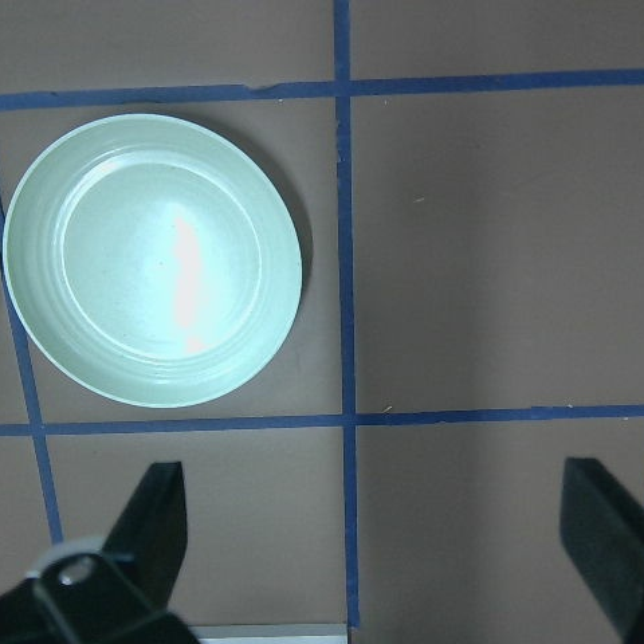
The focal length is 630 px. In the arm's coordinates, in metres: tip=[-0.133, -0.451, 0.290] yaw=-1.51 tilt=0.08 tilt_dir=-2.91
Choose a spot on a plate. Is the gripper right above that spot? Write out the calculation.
Plate: pixel (153, 258)
Spot straight below the gripper: (347, 259)
Gap right in the image ≈ -0.135 m
Gap up in the image ≈ 0.005 m
Image right, in the arm's axes = (cos(yaw), sin(yaw)) = (cos(-1.51), sin(-1.51)) = (0.061, -0.998)
Image up, in the arm's axes = (-sin(yaw), cos(yaw)) = (0.998, 0.061)
Move = gap right * image right + gap up * image up = -0.135 * (0.061, -0.998) + 0.005 * (0.998, 0.061) = (-0.003, 0.135) m
Target = tip + move = (-0.133, -0.451) + (-0.003, 0.135) = (-0.136, -0.316) m
Distance to move = sqrt((-0.003)^2 + 0.135^2) = 0.135 m
Lined up (within 0.02 m)? 0.135 >= 0.02, so no
